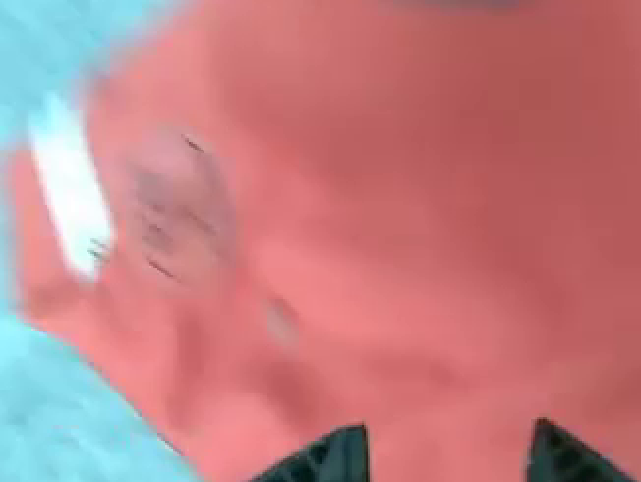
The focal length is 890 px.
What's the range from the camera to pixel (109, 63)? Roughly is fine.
I'd estimate 10 inches.
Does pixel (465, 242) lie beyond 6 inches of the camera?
Yes
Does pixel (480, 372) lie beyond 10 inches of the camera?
No
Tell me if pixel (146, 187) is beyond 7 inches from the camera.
Yes
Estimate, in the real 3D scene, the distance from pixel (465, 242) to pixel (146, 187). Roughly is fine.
About 3 inches apart.
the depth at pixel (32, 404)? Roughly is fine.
Around 10 inches.
